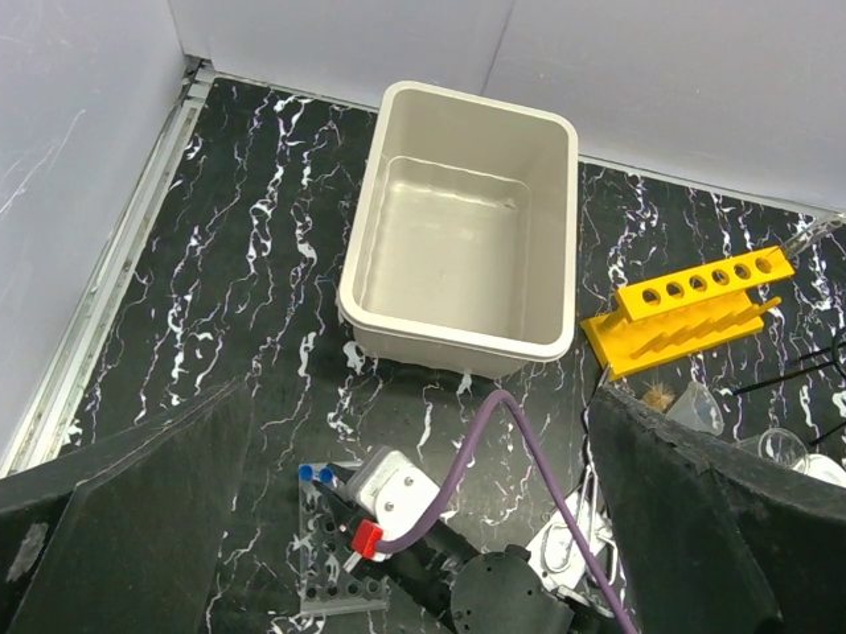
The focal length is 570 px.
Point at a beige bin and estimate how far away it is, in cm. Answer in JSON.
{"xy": [459, 346], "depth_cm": 50.3}
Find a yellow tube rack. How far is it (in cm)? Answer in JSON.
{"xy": [688, 308], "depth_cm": 64.0}
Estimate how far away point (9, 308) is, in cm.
52.1
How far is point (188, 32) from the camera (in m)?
0.725
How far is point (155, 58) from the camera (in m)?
0.686
